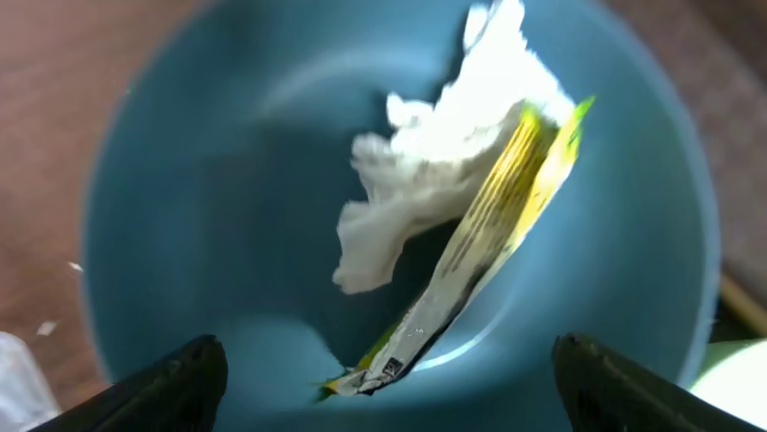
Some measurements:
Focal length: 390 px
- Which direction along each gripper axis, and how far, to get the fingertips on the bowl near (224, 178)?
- Left 69 mm; up 13 mm; forward 87 mm
